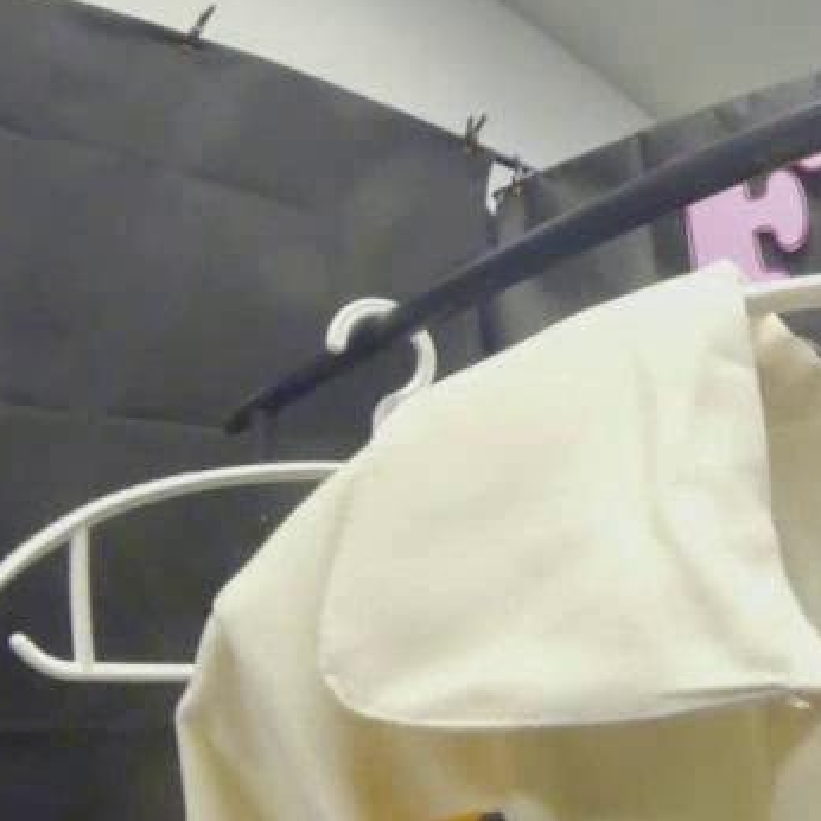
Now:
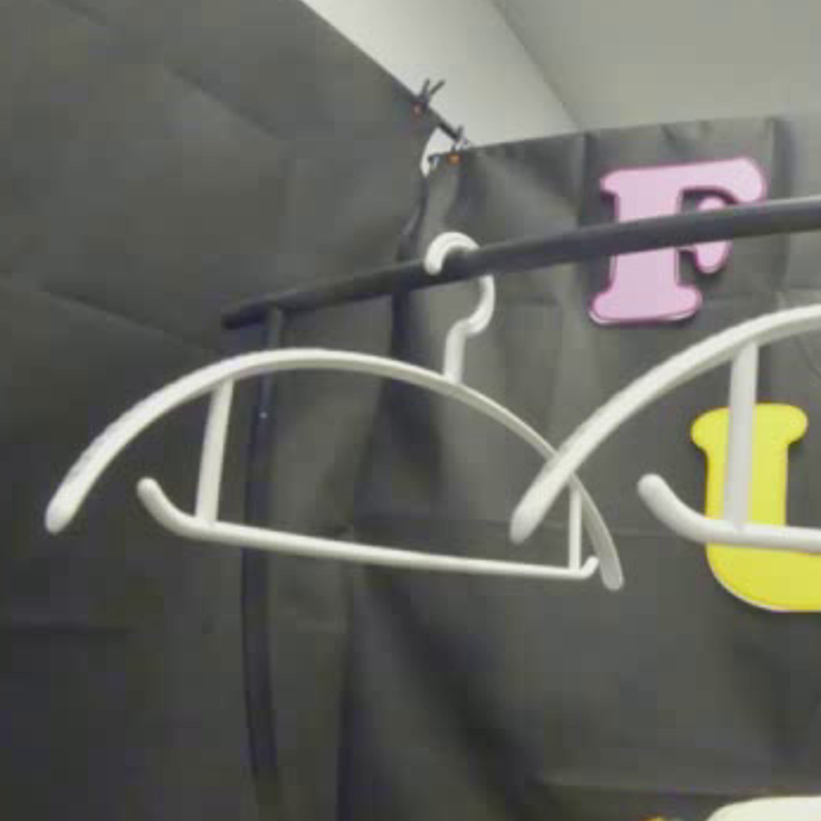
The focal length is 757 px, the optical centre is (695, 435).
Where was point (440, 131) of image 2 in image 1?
[498, 165]
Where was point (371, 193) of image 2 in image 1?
[436, 244]
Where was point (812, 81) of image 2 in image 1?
out of view
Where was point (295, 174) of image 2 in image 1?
[348, 243]
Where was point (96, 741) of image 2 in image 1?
out of view
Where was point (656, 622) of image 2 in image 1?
hidden
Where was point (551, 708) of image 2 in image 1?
hidden
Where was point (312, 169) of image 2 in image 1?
[365, 234]
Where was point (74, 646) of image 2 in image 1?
hidden
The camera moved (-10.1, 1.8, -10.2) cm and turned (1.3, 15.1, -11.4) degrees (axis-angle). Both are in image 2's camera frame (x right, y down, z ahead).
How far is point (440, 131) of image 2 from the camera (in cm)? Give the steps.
Match in image 1: (498, 165)
Lens distortion: too large to triangulate
Depth by eye ≈ 148.0 cm
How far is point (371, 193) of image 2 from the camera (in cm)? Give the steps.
Match in image 1: (436, 244)
Lens distortion: too large to triangulate
Depth by eye ≈ 121.7 cm
